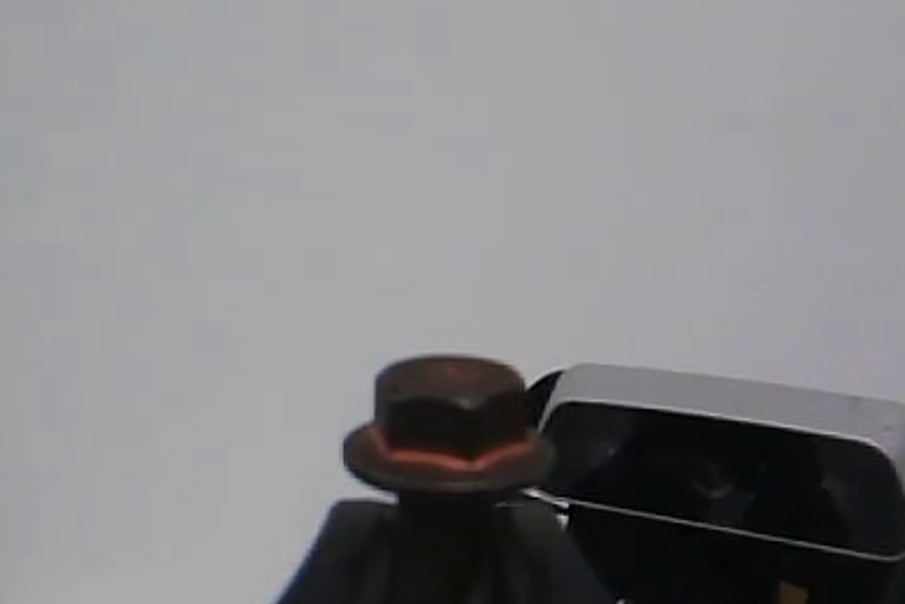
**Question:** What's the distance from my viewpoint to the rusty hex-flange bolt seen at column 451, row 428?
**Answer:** Roughly 4.3 in from the viewpoint.

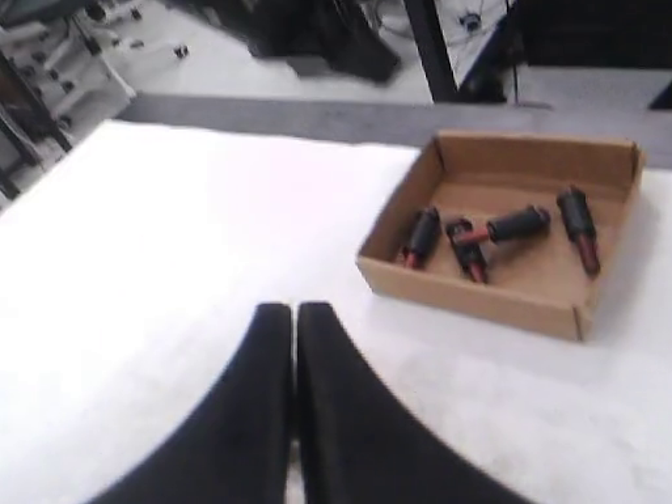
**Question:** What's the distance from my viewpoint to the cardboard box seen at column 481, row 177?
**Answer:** Roughly 21.1 in from the viewpoint.

